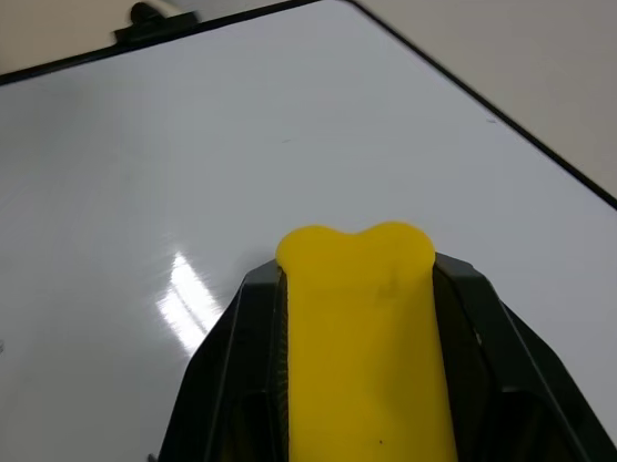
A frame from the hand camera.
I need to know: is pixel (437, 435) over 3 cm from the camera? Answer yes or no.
yes
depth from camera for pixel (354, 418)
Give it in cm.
7.4 cm
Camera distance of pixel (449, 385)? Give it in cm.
7.4 cm
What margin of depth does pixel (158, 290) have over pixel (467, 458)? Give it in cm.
4.6 cm
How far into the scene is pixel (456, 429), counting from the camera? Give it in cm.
7.0 cm
